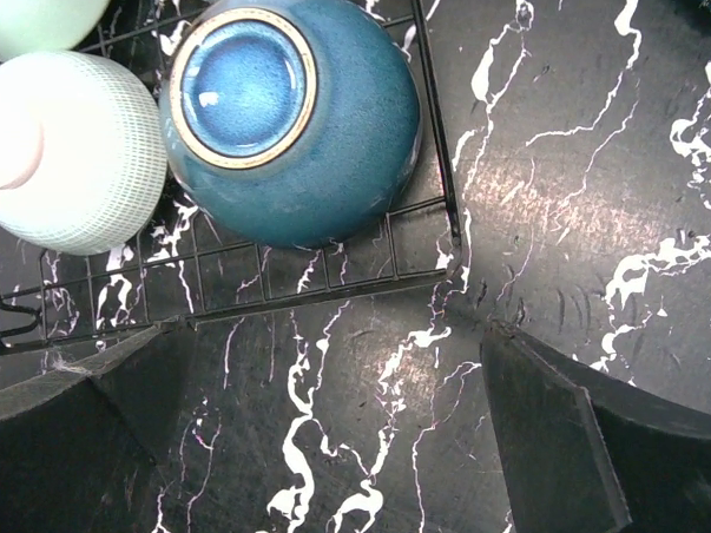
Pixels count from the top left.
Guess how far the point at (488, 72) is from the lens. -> 26.2 centimeters
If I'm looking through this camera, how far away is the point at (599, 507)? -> 7.8 centimeters
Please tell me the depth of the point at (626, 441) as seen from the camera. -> 7.0 centimeters
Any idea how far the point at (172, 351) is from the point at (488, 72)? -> 21.1 centimeters
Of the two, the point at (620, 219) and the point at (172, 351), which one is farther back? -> The point at (620, 219)
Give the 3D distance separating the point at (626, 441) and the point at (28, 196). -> 26.6 centimeters
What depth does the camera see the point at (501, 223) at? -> 26.3 centimeters
